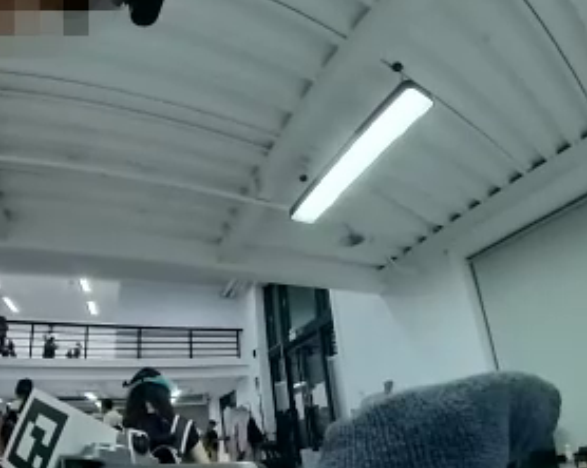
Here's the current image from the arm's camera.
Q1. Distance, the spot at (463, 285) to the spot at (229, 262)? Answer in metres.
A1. 2.289 metres.

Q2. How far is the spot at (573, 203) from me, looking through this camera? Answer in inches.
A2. 84.4 inches.

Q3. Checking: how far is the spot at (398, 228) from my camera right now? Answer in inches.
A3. 125.6 inches.

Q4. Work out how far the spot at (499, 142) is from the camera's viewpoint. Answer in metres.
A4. 2.132 metres.

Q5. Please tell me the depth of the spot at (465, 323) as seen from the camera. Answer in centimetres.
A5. 270.2 centimetres.

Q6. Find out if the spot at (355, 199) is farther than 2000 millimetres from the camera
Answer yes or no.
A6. Yes.

